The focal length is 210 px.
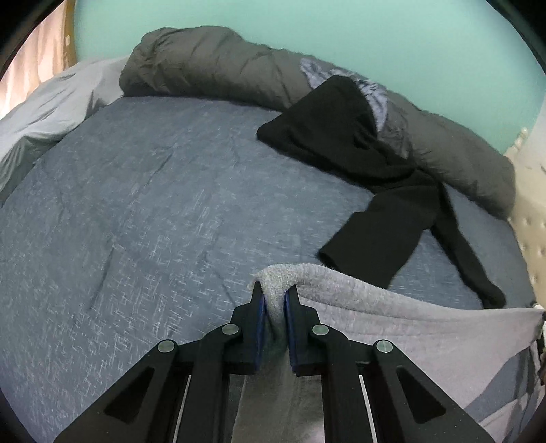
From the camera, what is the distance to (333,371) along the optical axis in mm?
54

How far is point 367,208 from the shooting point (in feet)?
1.15

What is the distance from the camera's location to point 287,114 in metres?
0.44

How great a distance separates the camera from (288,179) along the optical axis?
38.4cm

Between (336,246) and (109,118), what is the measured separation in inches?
26.69

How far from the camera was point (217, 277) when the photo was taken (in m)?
0.24

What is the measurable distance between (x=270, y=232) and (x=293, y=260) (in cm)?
5.3

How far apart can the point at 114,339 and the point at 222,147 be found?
0.39m

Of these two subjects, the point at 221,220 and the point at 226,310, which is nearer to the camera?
the point at 226,310

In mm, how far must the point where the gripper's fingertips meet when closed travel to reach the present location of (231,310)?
116

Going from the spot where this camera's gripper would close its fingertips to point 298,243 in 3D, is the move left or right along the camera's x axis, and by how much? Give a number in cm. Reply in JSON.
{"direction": "right", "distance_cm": 3.6}

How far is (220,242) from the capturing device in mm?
274

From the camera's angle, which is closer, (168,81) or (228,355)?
(228,355)

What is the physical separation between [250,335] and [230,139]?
0.44 metres

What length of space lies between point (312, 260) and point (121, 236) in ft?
0.90

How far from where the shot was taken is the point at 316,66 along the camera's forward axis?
48.0 centimetres

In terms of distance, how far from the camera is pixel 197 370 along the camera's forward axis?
0.178 feet

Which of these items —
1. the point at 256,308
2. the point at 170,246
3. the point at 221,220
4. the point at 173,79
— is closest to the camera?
the point at 256,308

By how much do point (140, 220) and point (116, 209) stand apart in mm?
55

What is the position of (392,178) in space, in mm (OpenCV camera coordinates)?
(257, -117, 390)

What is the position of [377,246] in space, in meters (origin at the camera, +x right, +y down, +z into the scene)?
(0.160, 0.022, 0.294)

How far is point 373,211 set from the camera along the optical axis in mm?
330

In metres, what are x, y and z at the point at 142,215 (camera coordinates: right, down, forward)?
(-0.194, -0.025, 0.268)

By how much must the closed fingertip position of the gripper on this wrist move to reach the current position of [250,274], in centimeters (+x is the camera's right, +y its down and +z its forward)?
(-2.8, 1.7, 12.4)

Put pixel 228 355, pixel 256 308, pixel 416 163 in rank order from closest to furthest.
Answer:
1. pixel 228 355
2. pixel 256 308
3. pixel 416 163

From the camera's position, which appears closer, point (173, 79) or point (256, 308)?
point (256, 308)

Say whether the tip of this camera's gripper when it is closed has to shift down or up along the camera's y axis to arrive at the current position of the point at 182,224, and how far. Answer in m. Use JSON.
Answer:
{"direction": "up", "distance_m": 0.047}
